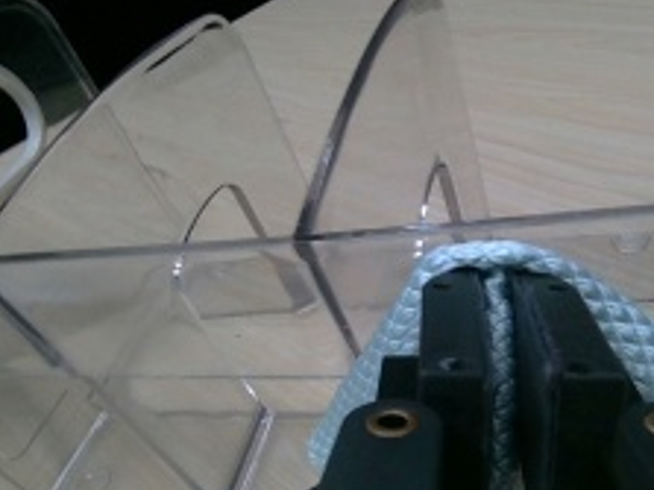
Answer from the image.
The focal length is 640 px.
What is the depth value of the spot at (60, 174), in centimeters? 21.1
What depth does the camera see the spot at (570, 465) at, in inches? 2.7
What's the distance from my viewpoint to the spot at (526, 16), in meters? 0.471
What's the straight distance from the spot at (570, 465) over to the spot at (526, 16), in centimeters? 46.6
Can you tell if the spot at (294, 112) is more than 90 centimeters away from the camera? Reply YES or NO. NO
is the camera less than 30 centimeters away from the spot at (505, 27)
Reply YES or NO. NO
